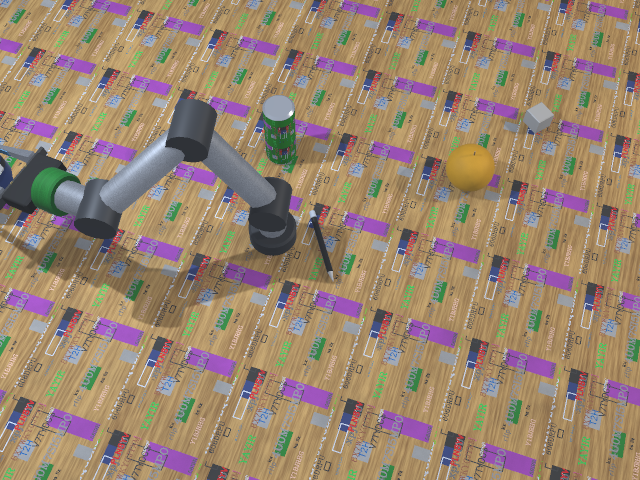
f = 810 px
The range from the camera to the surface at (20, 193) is one hundred nineteen centimetres.
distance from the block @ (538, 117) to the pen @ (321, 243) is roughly forty-six centimetres
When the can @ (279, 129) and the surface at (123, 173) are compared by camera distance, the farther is the can @ (279, 129).
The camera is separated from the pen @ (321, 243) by one hundred thirty-four centimetres.
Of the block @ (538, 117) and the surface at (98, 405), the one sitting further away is the block @ (538, 117).
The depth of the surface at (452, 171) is one hundred thirty-five centimetres.
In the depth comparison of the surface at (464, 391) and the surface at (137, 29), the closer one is the surface at (464, 391).
